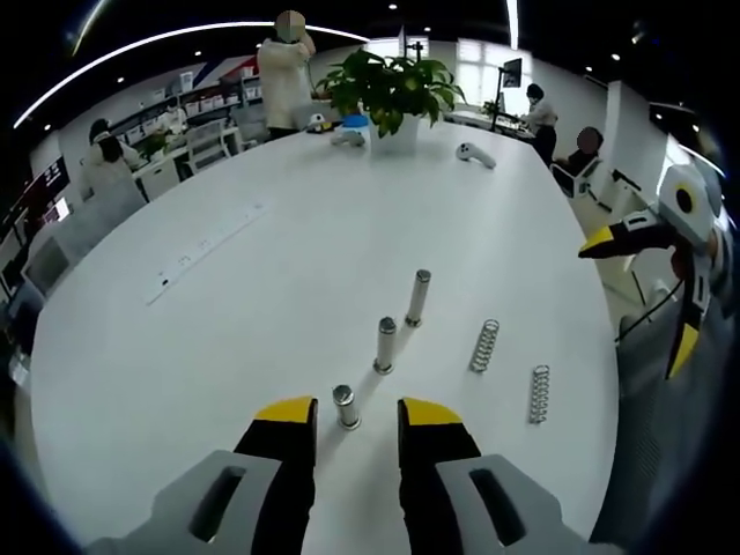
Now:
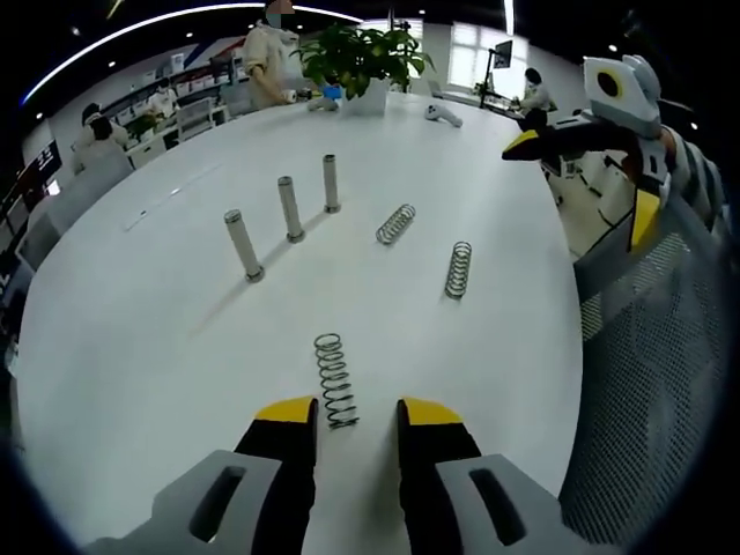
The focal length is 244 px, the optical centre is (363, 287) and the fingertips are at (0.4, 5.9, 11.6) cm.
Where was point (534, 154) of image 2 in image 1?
[606, 253]
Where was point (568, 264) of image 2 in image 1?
[610, 343]
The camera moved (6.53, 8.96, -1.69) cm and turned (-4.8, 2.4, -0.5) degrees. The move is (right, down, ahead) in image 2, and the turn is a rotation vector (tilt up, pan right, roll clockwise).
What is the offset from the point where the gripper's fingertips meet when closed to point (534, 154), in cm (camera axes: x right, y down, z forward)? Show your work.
In image 1: (606, 253)
Lens distortion: too large to triangulate
Depth by eye ≈ 16.9 cm
Right of the camera ≈ 16.8 cm
Down from the camera ≈ -13.1 cm
Offset = (right, down, depth) − fingertips = (16.8, -13.1, 16.9) − (0.4, 5.9, 11.6) = (16.4, -19.0, 5.3) cm
Between the fingers? no
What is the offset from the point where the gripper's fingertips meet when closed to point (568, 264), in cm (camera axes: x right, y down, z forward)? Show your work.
In image 1: (610, 343)
Lens distortion: too large to triangulate
Depth by eye ≈ 19.8 cm
Right of the camera ≈ 22.6 cm
Down from the camera ≈ -2.6 cm
Offset = (right, down, depth) − fingertips = (22.6, -2.6, 19.8) − (0.4, 5.9, 11.6) = (22.2, -8.5, 8.2) cm
Between the fingers? no
